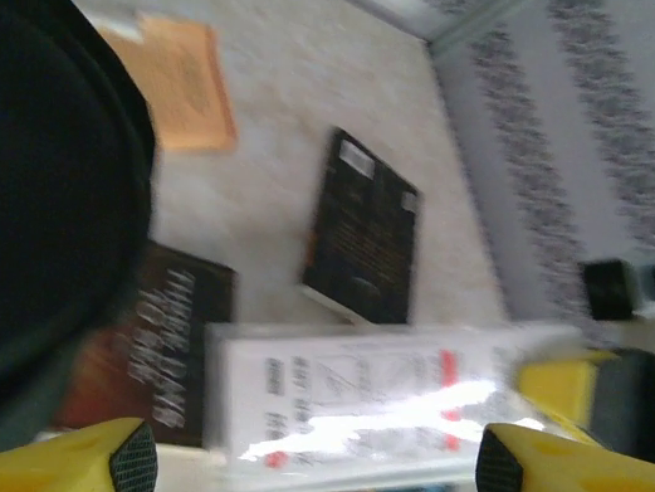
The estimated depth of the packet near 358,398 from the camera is 25.7 centimetres.
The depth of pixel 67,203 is 22.3 centimetres.
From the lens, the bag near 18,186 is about 22.0 centimetres away.
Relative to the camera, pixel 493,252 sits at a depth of 83.9 centimetres.
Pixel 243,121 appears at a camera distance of 47.5 centimetres.
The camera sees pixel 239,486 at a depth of 23.4 centimetres.
